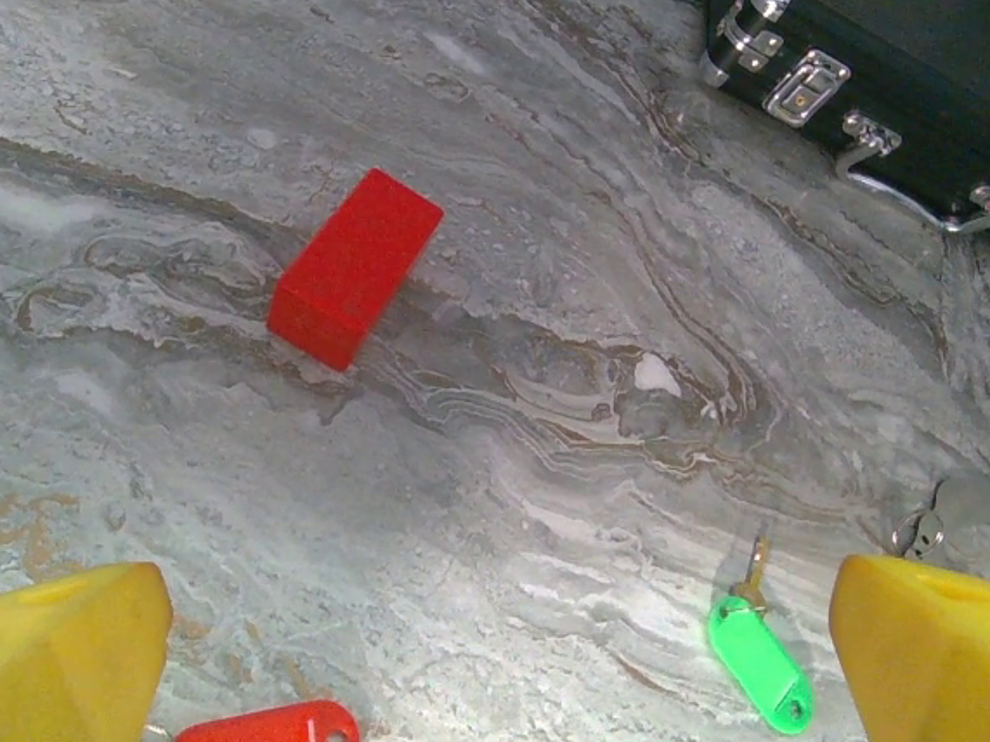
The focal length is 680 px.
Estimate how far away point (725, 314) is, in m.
0.31
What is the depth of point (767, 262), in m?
0.34
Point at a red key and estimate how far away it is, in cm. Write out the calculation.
Location: (307, 730)
Opposite edges: (188, 728), (356, 728)
Apparent size = 356 - 188 = 168 px
Real size ≈ 4.1 cm
Depth = focal length × real size / apparent size = 680 × 4.1 / 168 = 16.6 cm
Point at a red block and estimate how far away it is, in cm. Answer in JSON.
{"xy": [333, 293], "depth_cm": 20.4}
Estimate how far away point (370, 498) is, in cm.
20.9
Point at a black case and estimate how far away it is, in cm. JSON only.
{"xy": [850, 30], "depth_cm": 34.7}
